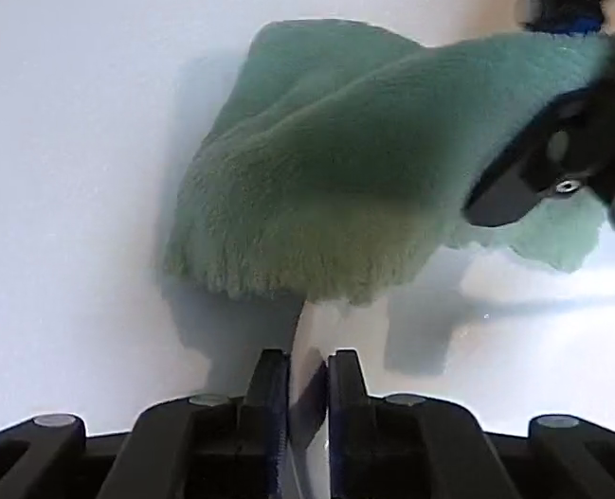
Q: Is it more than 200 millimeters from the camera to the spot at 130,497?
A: no
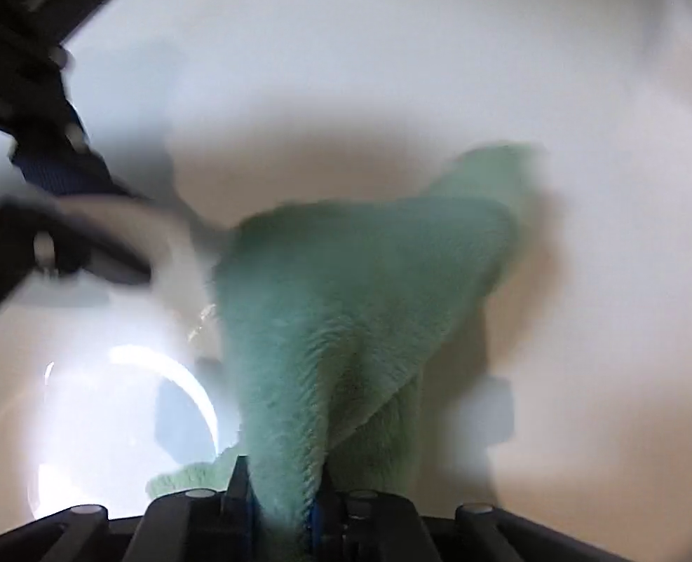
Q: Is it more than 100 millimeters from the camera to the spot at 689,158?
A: yes
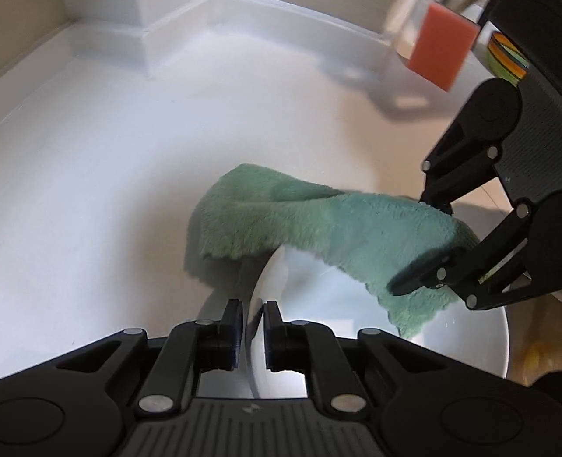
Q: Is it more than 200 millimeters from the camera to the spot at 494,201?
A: yes
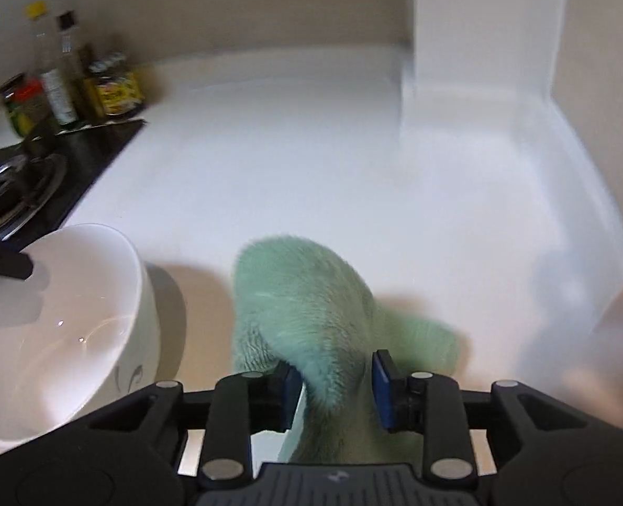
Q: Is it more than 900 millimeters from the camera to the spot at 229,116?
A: no
